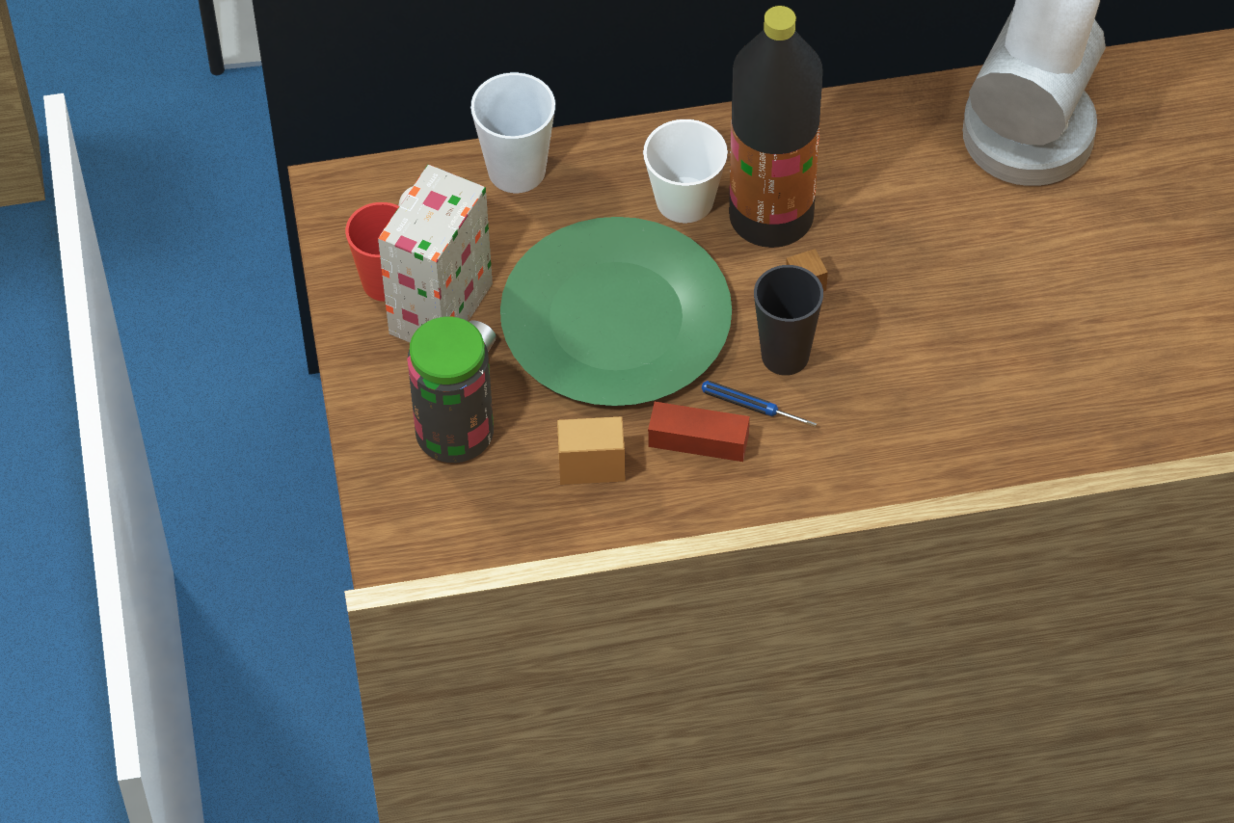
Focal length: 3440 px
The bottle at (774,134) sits 3.37 meters from the camera.
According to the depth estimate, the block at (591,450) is 3.32 meters from the camera.
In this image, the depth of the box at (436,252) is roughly 3.33 meters.
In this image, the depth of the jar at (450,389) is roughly 3.28 meters.
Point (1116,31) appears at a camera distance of 4.10 meters.
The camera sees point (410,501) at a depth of 3.36 meters.
